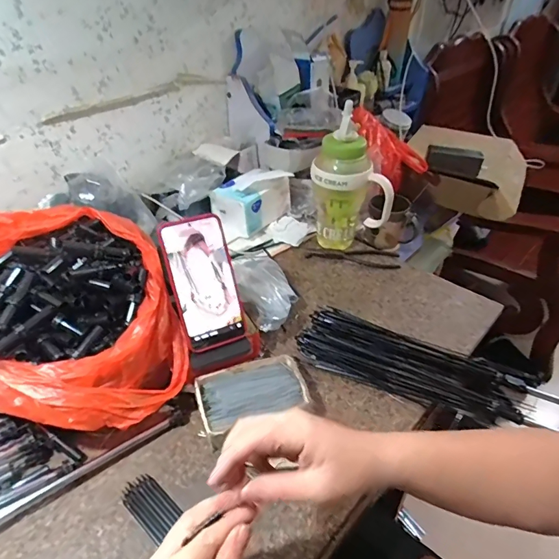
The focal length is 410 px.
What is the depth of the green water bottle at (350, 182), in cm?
71.3
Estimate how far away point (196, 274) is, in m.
0.504
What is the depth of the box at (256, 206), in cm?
81.5
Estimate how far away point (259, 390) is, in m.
0.491
